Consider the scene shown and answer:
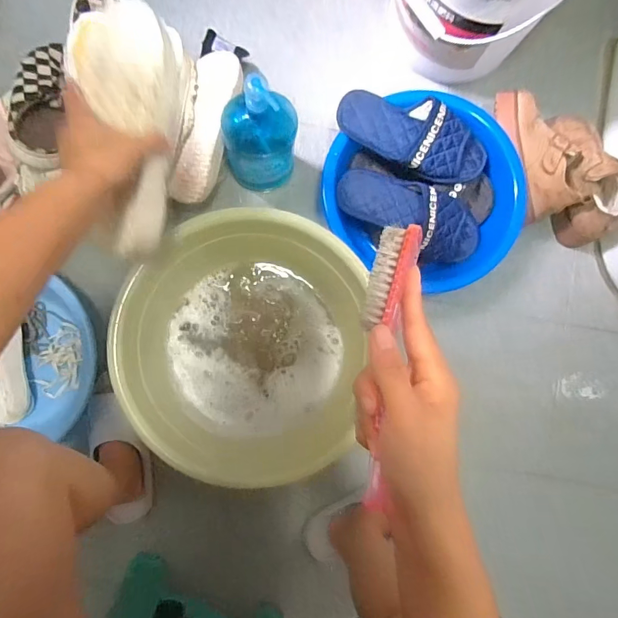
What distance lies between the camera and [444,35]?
675mm

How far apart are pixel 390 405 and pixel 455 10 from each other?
0.684 m

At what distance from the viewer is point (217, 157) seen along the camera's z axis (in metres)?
0.667

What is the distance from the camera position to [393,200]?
2.290ft

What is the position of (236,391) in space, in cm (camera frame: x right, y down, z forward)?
(-12.8, 14.7, 70.5)

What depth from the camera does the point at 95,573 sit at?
2.047 ft

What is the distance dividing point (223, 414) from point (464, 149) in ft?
2.068

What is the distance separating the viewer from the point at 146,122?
0.417 m

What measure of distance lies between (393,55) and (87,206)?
70.4 centimetres

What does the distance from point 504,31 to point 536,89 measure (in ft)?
0.705

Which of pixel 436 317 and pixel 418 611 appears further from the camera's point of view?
pixel 436 317

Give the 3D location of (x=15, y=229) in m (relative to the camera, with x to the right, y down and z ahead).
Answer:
(-0.206, -0.055, 0.280)

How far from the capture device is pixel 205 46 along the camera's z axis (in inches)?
28.61

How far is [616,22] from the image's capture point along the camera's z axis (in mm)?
844

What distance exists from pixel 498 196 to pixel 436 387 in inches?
23.49

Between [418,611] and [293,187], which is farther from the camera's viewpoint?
[293,187]

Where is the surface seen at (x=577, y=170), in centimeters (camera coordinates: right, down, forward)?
(46.4, -23.9, 72.2)

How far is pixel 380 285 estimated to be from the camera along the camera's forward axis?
0.902ft

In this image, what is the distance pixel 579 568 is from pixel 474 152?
901mm

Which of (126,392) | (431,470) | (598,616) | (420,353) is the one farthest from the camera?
(598,616)

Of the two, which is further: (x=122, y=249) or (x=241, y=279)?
(x=241, y=279)

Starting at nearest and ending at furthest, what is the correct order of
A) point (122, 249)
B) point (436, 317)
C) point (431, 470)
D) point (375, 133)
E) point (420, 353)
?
1. point (431, 470)
2. point (420, 353)
3. point (122, 249)
4. point (375, 133)
5. point (436, 317)

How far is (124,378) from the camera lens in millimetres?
571
